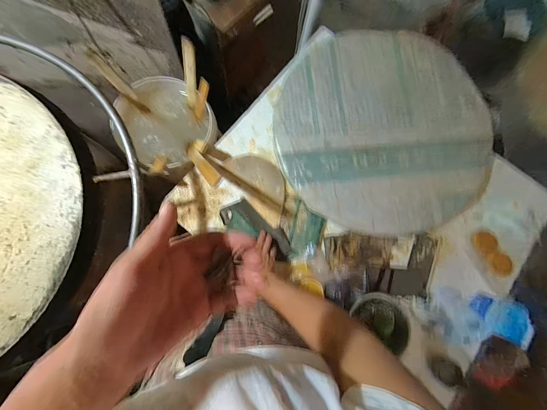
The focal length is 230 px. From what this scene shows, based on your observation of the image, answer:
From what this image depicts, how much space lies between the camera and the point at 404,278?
661mm

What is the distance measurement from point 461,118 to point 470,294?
517 millimetres

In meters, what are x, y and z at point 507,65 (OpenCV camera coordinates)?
(1.305, -0.775, 1.286)

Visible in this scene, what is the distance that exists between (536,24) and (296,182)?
165.5 cm

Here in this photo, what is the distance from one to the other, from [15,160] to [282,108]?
61.5 cm

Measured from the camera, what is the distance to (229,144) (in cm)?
69.5

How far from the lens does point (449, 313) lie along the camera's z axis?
60.8 centimetres

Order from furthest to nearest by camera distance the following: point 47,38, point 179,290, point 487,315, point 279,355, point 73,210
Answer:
point 47,38, point 487,315, point 73,210, point 279,355, point 179,290

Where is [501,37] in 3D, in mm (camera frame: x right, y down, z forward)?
(1269, -935, 1285)

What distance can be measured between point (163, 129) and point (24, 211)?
1.383 ft

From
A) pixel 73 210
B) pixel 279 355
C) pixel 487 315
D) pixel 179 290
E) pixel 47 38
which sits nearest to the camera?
pixel 179 290

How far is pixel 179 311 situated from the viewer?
19.0 cm

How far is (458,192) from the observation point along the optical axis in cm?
69.5

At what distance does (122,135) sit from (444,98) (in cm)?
92.3

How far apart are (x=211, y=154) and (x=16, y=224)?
43.6 centimetres

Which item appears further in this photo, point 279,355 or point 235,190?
point 235,190

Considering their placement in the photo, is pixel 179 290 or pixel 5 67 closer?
pixel 179 290

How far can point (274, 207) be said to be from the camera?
0.670 metres

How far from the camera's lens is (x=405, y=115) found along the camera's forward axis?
724 millimetres

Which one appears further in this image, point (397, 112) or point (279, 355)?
point (397, 112)

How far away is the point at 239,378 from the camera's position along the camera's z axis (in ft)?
0.685

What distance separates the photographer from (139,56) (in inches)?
30.03

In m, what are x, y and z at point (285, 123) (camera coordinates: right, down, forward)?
(0.034, -0.242, 0.681)
